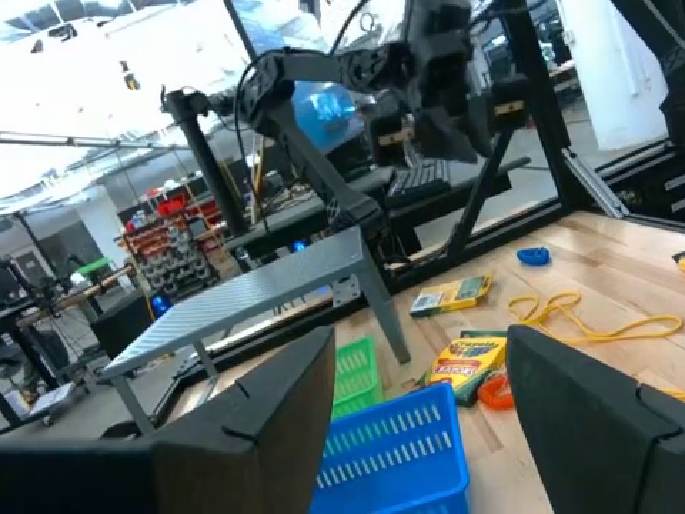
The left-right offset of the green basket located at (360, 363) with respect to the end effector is 0.035 m to the left.
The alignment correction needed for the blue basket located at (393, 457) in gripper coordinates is 0.002 m to the left and 0.219 m down.
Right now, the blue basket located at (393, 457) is 0.295 m from the gripper tips.
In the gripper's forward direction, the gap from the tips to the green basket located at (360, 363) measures 0.339 m.
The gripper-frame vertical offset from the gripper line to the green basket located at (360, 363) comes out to 0.220 m down.
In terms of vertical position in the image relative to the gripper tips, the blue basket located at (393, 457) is further down.
